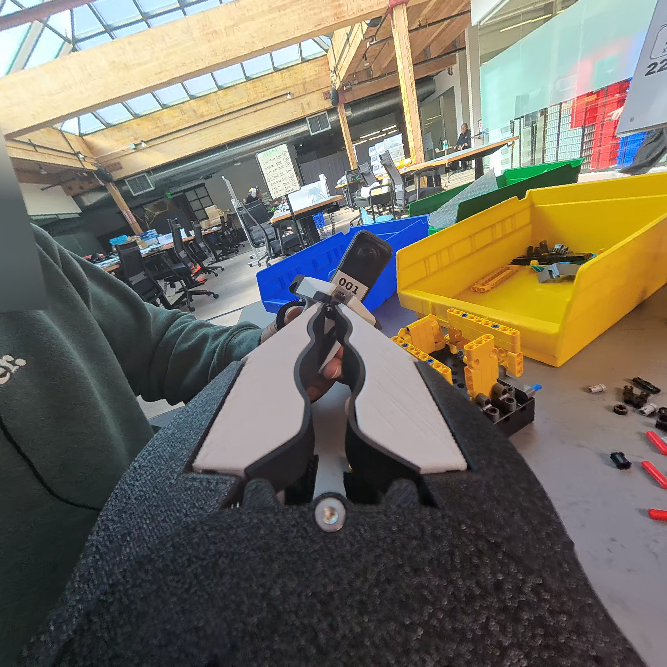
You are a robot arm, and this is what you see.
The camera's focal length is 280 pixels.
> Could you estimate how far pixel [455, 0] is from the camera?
Pixel [455, 0] sits about 458.2 centimeters away.
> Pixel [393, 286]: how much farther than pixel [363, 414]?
Estimated 43.4 centimeters.
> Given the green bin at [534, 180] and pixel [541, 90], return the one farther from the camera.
It would be pixel [541, 90].
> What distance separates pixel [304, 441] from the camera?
About 7.1 centimeters from the camera.
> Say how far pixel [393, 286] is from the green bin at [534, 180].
~36.4 centimeters
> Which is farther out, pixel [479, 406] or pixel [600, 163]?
pixel [600, 163]
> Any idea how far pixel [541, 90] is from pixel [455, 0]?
231.1 centimeters or so.
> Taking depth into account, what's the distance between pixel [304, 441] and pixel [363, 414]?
They're about 1.7 centimeters apart.
